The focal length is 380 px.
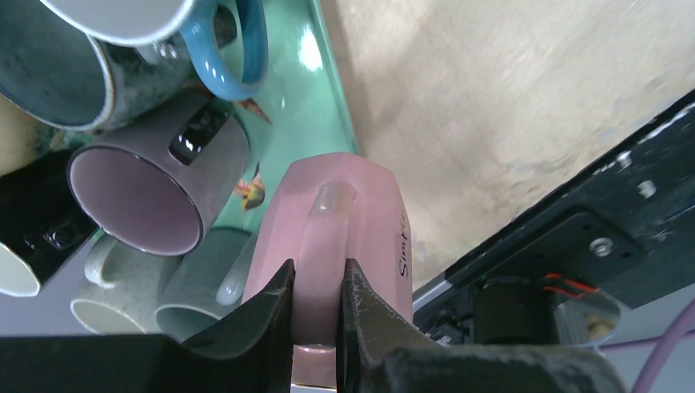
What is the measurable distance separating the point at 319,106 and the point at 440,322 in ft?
0.812

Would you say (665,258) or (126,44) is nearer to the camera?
(126,44)

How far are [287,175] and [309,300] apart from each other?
0.097 meters

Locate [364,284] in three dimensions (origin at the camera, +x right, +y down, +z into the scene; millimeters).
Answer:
(5, 26, 114)

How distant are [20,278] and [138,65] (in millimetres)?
201

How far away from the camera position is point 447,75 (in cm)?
23.4

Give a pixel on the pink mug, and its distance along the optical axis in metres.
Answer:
[370,223], 0.166 metres

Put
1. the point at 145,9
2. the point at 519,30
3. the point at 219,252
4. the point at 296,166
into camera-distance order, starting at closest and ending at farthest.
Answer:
the point at 145,9 → the point at 296,166 → the point at 519,30 → the point at 219,252

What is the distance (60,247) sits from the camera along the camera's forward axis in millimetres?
261

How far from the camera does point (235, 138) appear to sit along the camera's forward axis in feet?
0.864

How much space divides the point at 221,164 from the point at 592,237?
10.54 inches

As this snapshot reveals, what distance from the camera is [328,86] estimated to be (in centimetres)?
24.9

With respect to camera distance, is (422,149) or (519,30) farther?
(422,149)

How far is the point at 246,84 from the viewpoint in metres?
0.180

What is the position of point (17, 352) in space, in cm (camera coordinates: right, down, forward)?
(-2.9, 1.4, 3.3)

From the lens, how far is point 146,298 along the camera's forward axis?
34.1cm

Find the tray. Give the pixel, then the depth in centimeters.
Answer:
(317,110), 26.2 centimeters

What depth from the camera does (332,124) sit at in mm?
266

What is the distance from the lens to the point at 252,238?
32.6 cm
